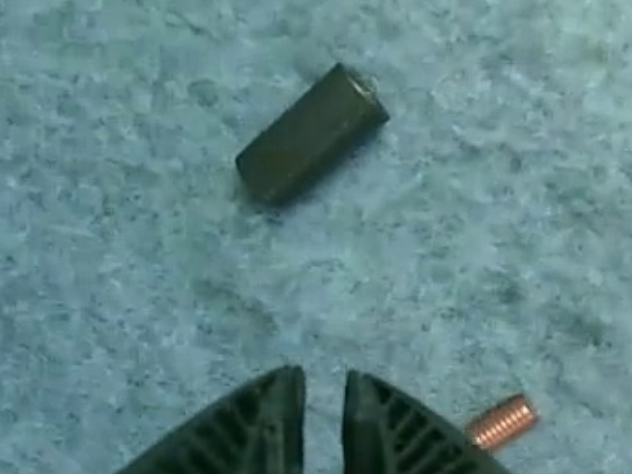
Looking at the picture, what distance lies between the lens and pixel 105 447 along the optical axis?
0.225 meters

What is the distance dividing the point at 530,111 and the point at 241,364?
9.7 cm

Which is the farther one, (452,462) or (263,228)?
(263,228)

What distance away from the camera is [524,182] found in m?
0.198

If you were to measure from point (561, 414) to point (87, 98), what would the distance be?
14.2 centimetres

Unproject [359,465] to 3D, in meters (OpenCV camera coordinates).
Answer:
(0.006, 0.032, 0.117)

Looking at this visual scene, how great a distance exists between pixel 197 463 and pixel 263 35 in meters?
0.119

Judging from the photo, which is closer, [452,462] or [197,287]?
[452,462]

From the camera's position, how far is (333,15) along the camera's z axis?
0.195 m

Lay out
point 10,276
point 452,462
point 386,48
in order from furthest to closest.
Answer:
point 10,276, point 386,48, point 452,462

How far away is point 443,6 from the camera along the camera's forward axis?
0.192 metres

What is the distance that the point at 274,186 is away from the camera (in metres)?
0.190

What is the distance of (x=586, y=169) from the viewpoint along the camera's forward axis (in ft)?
0.641

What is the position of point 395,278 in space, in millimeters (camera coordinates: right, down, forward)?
(20, 10, 206)

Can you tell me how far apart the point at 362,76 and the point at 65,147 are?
2.97 inches

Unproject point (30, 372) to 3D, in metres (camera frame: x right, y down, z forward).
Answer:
(-0.074, 0.035, 0.222)

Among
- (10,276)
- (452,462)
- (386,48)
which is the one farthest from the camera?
(10,276)

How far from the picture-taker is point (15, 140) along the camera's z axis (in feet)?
0.687

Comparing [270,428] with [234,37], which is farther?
[234,37]

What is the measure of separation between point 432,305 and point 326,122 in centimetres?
5.5

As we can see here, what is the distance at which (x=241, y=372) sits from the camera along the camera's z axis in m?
0.216

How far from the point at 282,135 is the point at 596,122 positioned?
74 mm

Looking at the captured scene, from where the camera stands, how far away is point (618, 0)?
0.615ft
